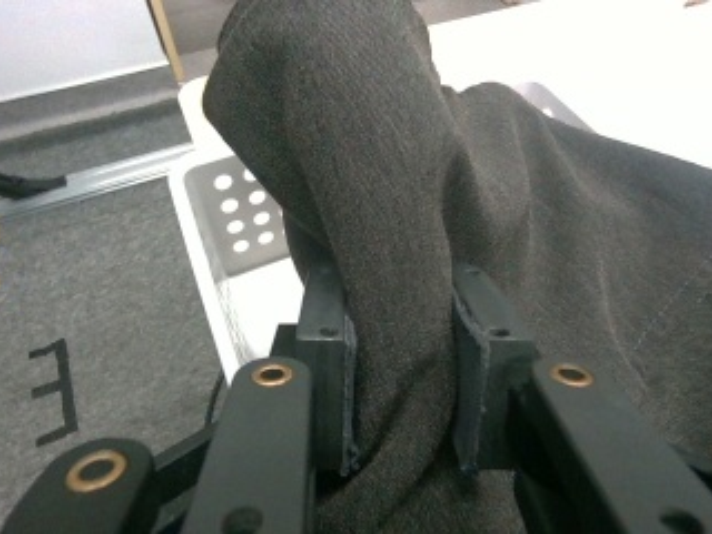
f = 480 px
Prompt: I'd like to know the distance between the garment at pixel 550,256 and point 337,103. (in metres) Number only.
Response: 0.120

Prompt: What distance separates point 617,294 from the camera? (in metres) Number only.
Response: 0.178

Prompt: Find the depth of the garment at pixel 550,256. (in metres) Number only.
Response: 0.174

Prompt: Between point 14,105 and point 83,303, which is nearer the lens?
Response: point 83,303

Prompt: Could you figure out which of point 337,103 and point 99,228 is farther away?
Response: point 99,228

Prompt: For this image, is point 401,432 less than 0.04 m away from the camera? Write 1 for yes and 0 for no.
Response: 0

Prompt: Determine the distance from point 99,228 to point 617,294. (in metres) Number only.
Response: 1.196

